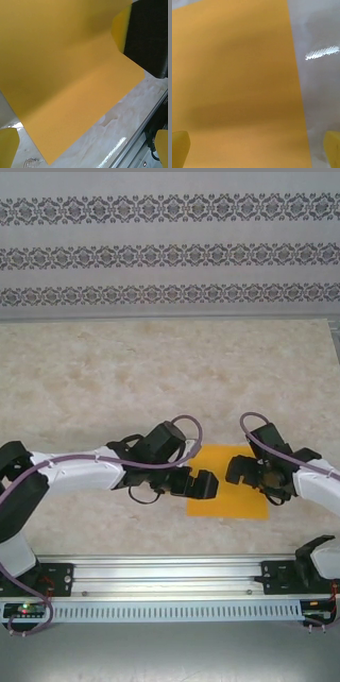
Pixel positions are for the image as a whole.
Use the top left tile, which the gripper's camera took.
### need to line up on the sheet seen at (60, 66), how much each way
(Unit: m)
0.025 metres to the left, 0.031 metres up

